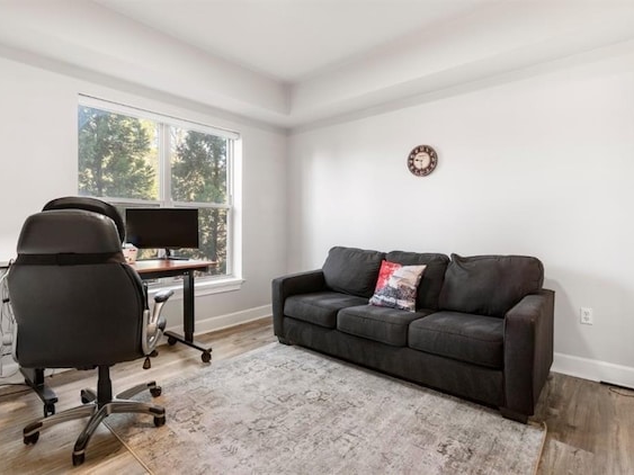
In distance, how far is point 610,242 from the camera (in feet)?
7.92

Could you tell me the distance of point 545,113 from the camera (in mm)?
2669

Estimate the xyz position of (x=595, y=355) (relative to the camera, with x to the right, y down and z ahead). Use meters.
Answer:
(2.01, 0.85, 2.49)

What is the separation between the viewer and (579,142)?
8.29 feet

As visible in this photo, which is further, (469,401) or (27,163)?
(27,163)

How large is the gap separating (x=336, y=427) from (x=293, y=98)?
3.28 meters

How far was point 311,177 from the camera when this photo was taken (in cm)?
433

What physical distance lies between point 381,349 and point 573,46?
2.52m

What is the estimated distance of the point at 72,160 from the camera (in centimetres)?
286

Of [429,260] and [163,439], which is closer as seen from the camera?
[163,439]

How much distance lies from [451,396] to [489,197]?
1.65 m

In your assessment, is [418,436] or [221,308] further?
[221,308]

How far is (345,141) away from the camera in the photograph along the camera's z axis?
13.1 feet

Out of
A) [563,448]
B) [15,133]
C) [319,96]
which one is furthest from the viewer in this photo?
[319,96]

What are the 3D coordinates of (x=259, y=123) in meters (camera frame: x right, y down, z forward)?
(-0.67, -1.35, 4.23)

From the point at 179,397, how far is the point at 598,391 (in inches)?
109

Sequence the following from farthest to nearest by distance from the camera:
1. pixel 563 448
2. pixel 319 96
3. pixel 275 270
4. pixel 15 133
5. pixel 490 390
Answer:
pixel 275 270, pixel 319 96, pixel 15 133, pixel 490 390, pixel 563 448

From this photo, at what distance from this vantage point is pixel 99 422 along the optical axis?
1.84m

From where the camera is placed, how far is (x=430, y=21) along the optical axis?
2.70 meters

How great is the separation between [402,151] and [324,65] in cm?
113

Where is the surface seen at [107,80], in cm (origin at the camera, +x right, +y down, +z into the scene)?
(-173, -130, 302)

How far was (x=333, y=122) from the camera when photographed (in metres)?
4.08

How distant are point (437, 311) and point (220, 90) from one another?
2.75m
